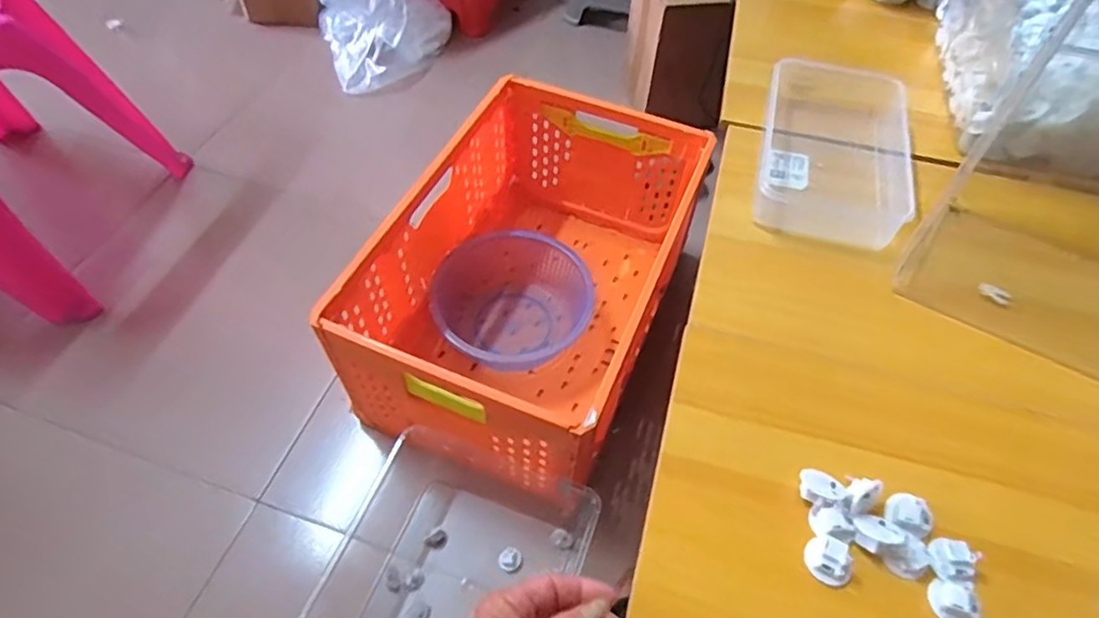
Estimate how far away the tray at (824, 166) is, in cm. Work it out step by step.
Opposite edges: (833, 64), (833, 243)
Actual size ≈ 19.4 cm
Size in pixels = 243 - 64 = 179 px
Focal length ≈ 610 px
Depth = focal length × actual size / size in pixels = 610 × 19.4 / 179 = 66.1 cm
